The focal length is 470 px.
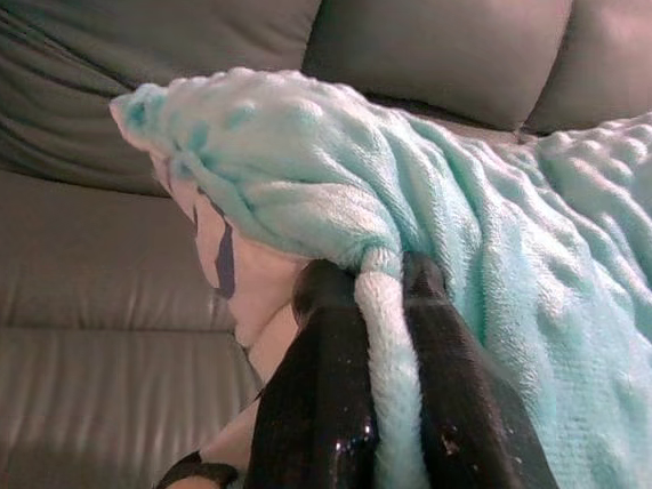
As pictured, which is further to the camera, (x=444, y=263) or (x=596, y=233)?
(x=596, y=233)

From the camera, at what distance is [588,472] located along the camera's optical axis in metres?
0.09

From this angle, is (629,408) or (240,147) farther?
(240,147)

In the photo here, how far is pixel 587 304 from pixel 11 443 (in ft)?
1.51

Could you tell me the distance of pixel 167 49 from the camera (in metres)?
0.68

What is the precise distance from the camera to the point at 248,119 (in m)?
0.12

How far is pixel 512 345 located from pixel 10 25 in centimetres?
75.3

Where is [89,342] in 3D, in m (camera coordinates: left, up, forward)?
(0.247, -0.102, 0.487)

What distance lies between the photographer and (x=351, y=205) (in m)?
0.10

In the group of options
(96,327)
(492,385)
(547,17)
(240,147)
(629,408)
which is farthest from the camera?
(547,17)

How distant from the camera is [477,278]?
0.10 meters

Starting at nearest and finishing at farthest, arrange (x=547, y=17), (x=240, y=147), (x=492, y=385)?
1. (x=492, y=385)
2. (x=240, y=147)
3. (x=547, y=17)

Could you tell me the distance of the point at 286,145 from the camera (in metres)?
0.11

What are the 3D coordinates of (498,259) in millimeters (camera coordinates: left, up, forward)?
(-40, -4, 105)

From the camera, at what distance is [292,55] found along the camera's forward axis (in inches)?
31.54

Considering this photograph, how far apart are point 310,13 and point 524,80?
46.4 cm

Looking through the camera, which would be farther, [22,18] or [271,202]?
[22,18]

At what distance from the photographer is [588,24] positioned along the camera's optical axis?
94.4 cm

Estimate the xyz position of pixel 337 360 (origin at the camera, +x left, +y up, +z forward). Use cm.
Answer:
(-0.2, -1.6, 6.3)

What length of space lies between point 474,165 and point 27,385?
466 millimetres

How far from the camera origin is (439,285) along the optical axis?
0.282ft

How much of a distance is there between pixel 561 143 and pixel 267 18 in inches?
26.09

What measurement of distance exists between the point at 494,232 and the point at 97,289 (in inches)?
20.65
